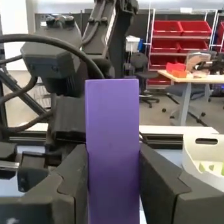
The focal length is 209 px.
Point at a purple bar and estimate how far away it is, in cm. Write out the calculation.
Location: (111, 145)
Edge pixels: (88, 156), (138, 155)
Span in pixels = sqrt((138 - 88)^2 + (156 - 155)^2) = 50 px
Real span: about 2.3 cm
Distance = focal length * real span / span in pixels = 209 * 2.3 / 50 = 9.6 cm
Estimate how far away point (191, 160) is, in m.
0.47
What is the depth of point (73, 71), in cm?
23.0
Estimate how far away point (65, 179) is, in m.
0.07
